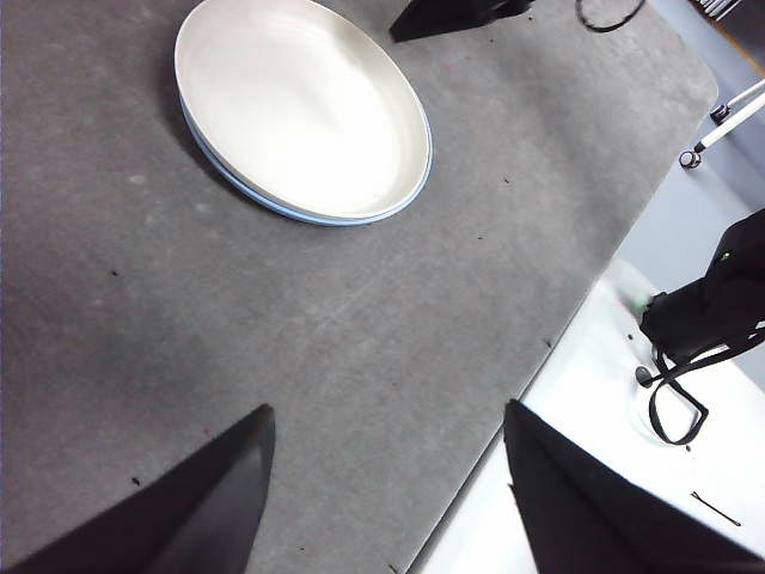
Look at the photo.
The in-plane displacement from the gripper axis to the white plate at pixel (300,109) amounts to 7.5 centimeters to the left and 5.2 centimeters up.
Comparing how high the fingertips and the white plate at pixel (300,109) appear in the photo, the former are lower.
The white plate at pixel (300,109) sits 37.0 centimeters from the gripper's fingertips.
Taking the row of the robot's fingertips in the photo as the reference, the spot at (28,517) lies below it.
